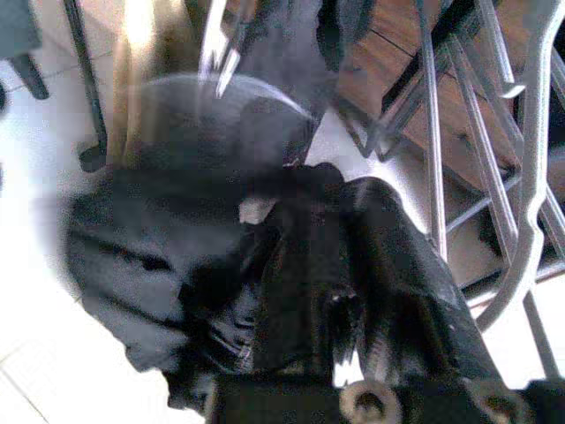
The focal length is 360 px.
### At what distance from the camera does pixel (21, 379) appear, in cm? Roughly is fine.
57 cm

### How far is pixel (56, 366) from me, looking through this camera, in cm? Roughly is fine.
59 cm

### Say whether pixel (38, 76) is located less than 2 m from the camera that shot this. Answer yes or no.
yes

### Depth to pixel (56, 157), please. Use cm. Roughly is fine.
82 cm

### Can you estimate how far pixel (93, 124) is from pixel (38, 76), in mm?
204 mm

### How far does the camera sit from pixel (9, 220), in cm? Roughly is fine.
71 cm

